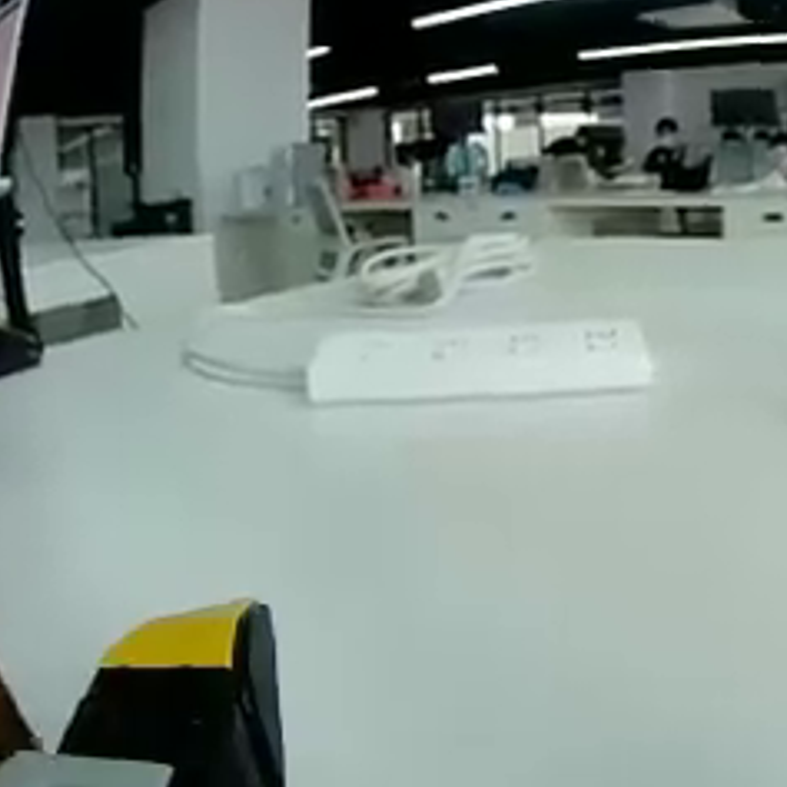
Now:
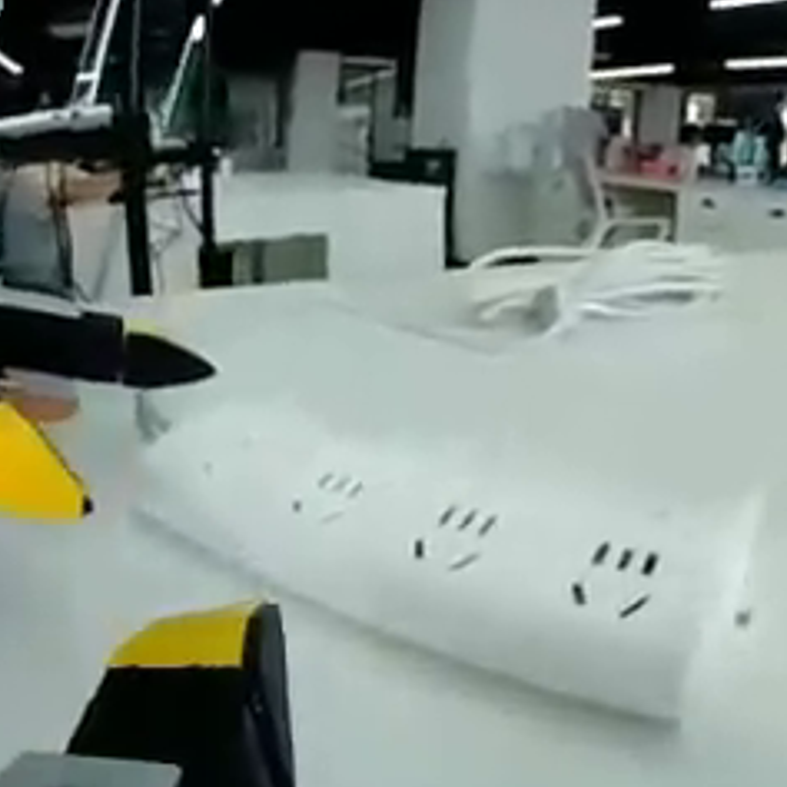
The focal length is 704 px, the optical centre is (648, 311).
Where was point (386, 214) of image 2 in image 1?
[159, 266]
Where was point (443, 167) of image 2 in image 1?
[181, 218]
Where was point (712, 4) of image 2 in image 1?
[415, 24]
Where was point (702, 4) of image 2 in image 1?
[406, 25]
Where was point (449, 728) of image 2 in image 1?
[556, 412]
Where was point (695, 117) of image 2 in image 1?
[400, 136]
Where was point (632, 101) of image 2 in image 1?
[337, 128]
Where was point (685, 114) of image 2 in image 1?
[390, 134]
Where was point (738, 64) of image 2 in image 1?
[441, 78]
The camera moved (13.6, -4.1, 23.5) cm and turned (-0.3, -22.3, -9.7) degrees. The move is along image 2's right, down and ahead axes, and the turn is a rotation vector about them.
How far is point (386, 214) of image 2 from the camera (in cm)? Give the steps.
In image 1: (159, 266)
Lens distortion: too large to triangulate
Depth by eye ≈ 206.6 cm
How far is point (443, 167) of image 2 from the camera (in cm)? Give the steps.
In image 1: (181, 218)
Lens distortion: too large to triangulate
Depth by eye ≈ 475.2 cm
